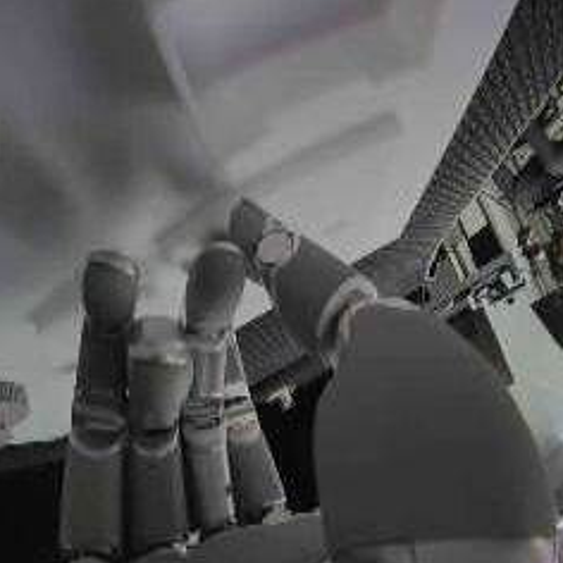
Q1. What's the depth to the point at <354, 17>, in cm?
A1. Roughly 8.4 cm.

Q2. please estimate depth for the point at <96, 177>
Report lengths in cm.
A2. Roughly 8.9 cm.

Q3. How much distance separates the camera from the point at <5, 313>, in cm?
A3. Roughly 10.5 cm.

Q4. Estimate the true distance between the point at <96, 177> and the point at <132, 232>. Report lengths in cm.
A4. Roughly 3.1 cm.

